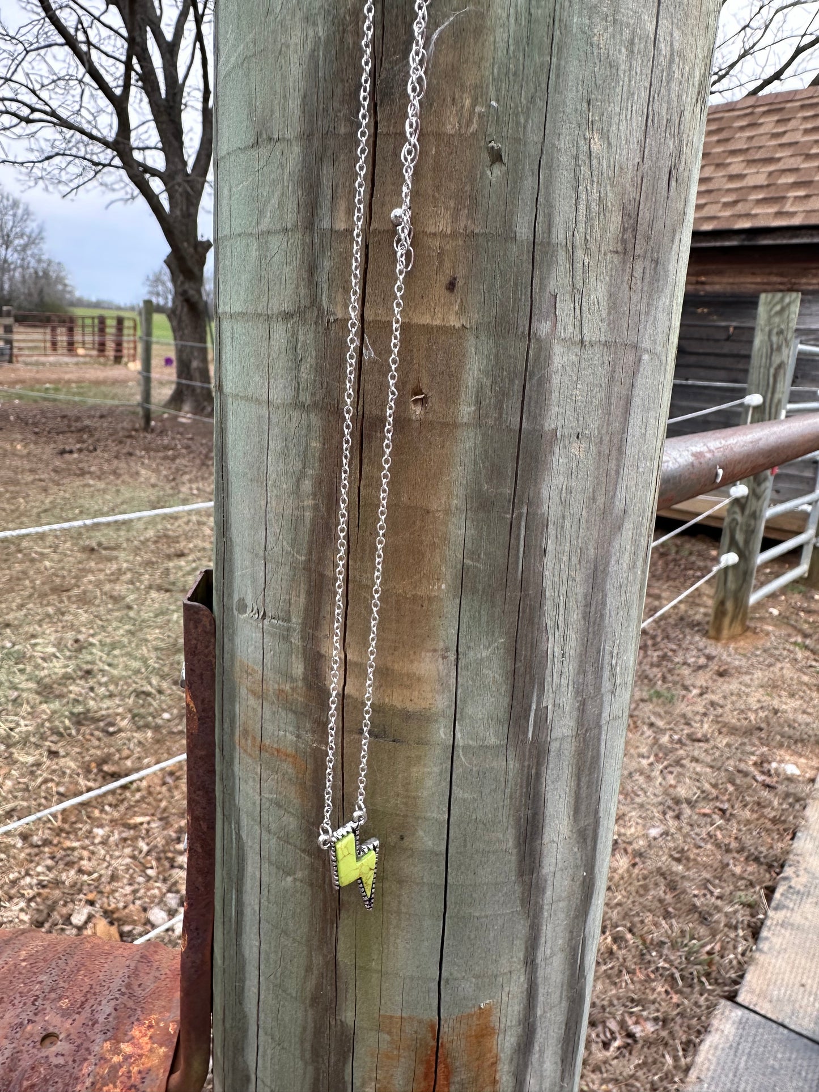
Q1. From end to end, how long is the wooden fence post located at (x=757, y=498)?
A. 5.04 meters
B. 1.32 meters
C. 2.58 meters
A1. B

Q2. At what distance from the camera does the wooden fence post located at (x=757, y=498) appear?
A. 2.21 meters
B. 0.75 meters
C. 1.29 meters
D. 3.79 meters
A2. D

